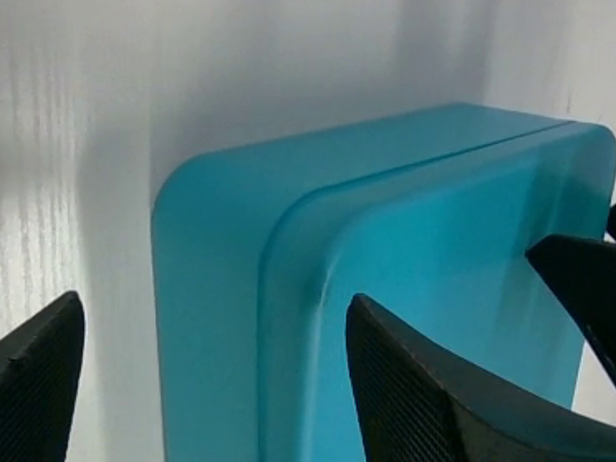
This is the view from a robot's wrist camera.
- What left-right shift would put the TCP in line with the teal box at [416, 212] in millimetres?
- right 54mm
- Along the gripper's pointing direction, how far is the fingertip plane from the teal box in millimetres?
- approx. 34mm
